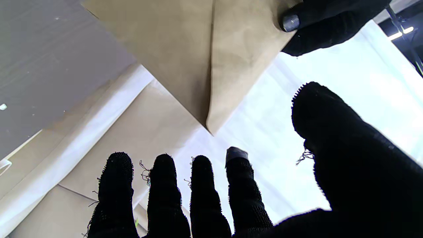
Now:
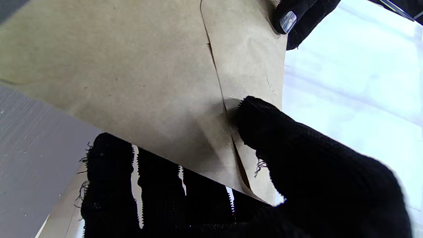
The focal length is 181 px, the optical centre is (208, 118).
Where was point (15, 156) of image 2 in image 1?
[49, 60]
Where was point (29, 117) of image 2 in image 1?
[73, 32]
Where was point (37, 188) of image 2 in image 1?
[52, 96]
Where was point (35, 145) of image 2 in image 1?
[67, 59]
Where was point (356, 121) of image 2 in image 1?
hidden
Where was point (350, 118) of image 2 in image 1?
hidden
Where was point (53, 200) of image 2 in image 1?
[57, 113]
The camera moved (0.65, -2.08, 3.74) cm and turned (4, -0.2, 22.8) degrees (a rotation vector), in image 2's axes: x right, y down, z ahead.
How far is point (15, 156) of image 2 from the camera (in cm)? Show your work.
Same point in image 1: (49, 60)
Lens distortion: small
Corrected for the turn = (49, 60) rotated by (-4, 0.2, -22.8) degrees = (44, 138)
Shift in x = 44 - 15 = 29 px
Pixels from centre = 44 - 208 = -164 px
Depth = (focal length × move right - pixels from centre × move ahead) / shift = (181 × 0.65 - (-164) × 3.74) / 29 = (117.65 - (-613.36)) / 29 = 731.01 / 29 = 25.2 cm
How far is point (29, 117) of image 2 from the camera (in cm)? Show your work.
Same point in image 1: (73, 32)
Lens distortion: small
Corrected for the turn = (73, 32) rotated by (-4, 0.2, -22.8) degrees = (57, 104)
Shift in x = 57 - 29 = 28 px
Pixels from centre = 57 - 208 = -151 px
Depth = (focal length × move right - pixels from centre × move ahead) / shift = (181 × 0.65 - (-151) × 3.74) / 28 = (117.65 - (-564.74)) / 28 = 682.39 / 28 = 24.4 cm
